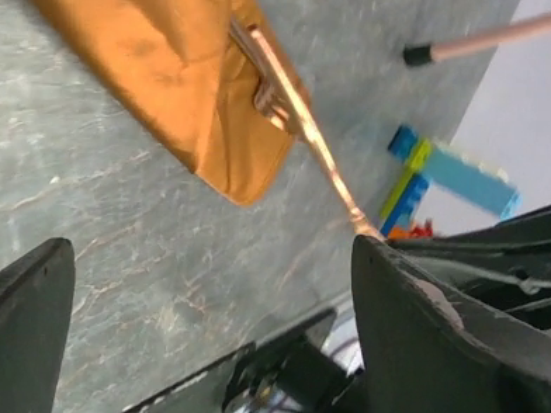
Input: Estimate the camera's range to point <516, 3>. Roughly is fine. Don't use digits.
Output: seven hundred thirty-two millimetres
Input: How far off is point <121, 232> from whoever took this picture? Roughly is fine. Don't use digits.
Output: three hundred thirty-six millimetres
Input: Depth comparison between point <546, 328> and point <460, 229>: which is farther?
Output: point <460, 229>
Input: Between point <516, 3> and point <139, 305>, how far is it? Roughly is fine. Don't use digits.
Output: five hundred eighty-eight millimetres
